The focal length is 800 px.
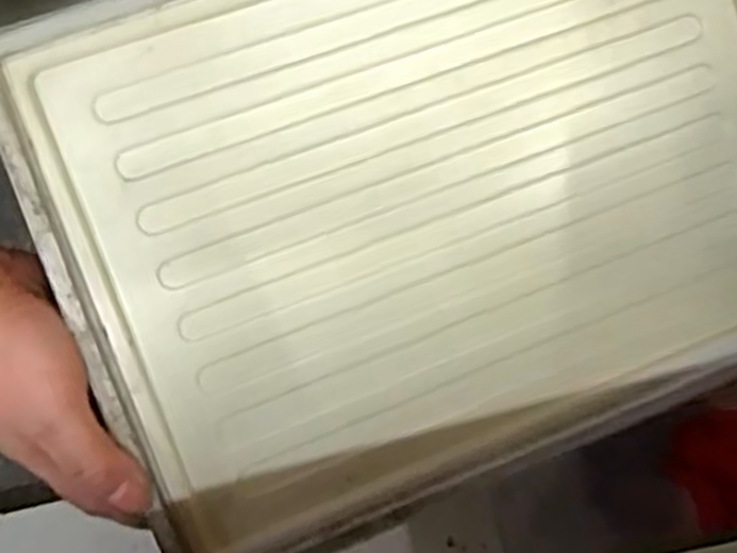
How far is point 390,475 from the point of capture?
1.507 feet

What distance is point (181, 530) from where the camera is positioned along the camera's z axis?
1.447 feet

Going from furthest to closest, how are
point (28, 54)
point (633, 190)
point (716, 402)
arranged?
point (716, 402)
point (633, 190)
point (28, 54)

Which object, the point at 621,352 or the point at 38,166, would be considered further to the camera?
the point at 621,352

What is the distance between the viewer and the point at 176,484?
437mm

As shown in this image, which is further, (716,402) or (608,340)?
(716,402)

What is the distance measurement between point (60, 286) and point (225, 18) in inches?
6.04

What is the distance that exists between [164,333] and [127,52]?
5.65 inches

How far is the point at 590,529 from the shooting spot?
90.9cm

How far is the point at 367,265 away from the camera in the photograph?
1.458ft

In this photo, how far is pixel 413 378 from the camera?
459 millimetres

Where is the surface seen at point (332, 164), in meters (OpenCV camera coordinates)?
(-0.019, -0.062, 0.430)

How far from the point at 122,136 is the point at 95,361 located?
0.361ft

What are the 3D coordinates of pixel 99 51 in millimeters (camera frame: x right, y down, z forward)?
(-131, -110, 383)

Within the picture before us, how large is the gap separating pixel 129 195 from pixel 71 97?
5.5 centimetres

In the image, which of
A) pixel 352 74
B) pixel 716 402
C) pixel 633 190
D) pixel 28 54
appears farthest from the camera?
pixel 716 402

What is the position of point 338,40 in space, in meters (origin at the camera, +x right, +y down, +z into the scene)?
(-0.016, -0.125, 0.411)

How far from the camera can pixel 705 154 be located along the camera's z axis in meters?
0.463

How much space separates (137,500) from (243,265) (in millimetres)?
125

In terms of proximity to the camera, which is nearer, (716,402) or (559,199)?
(559,199)

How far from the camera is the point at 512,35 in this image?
42.8 cm

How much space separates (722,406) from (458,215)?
1.975 ft

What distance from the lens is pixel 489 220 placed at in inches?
17.85
